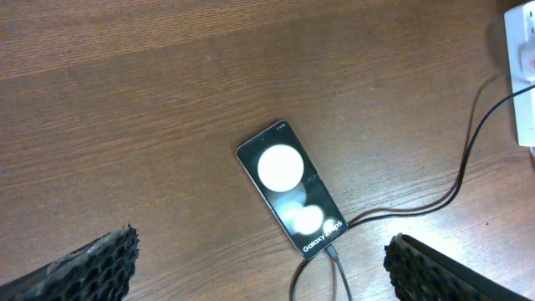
Gripper aimed at the phone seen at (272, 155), within 3 centimetres? nope
Robot, how far forward along the gripper's pointing direction is the phone from your fingertips? Roughly is fine. Close to 21 centimetres.
